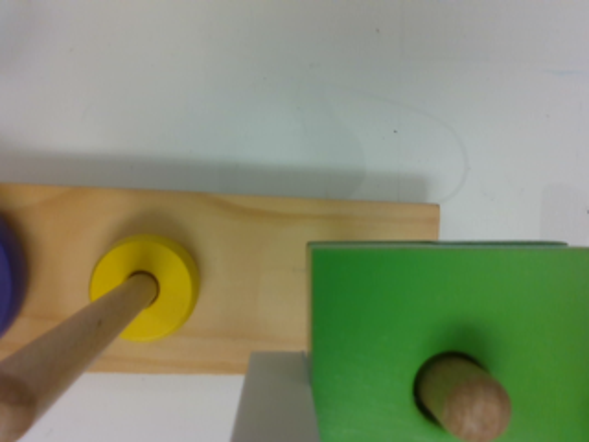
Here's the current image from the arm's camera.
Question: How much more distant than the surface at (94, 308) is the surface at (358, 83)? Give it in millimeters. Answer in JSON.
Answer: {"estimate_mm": 123}

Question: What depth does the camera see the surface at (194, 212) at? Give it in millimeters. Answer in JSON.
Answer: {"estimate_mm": 267}

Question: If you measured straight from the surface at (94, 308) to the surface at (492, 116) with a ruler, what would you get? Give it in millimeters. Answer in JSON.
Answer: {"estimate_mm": 222}

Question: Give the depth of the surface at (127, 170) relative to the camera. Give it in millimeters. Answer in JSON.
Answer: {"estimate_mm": 285}

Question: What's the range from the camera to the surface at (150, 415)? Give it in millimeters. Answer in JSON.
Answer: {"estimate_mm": 287}

